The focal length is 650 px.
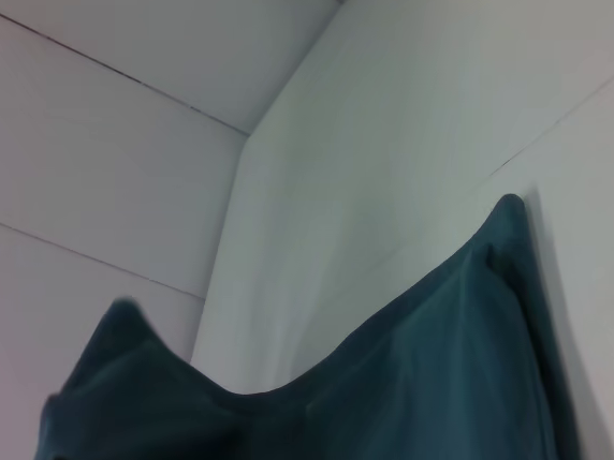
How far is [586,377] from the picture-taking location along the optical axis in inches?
12.52

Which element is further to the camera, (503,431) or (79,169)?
(79,169)

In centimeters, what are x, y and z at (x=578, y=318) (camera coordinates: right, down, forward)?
(14.2, 4.7, 33.8)

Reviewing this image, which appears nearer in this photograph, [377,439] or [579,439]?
[579,439]

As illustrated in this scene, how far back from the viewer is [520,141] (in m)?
0.45

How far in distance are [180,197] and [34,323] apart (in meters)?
0.34

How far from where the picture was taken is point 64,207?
3.586 ft

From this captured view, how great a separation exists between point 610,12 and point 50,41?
1037 millimetres

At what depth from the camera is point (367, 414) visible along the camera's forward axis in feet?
1.55

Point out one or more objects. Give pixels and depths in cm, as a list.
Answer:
- shirt (427, 389): 42.2 cm

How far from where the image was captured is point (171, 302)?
111.0 cm

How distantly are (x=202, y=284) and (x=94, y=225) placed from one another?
20.5 cm

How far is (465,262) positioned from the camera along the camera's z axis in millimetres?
420

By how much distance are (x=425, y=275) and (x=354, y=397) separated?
0.349 ft

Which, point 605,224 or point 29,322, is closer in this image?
point 605,224

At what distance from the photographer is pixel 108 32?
46.18 inches

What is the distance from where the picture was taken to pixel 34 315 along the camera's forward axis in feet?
3.26

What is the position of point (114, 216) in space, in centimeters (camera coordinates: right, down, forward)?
(-33.0, -2.4, 113.0)
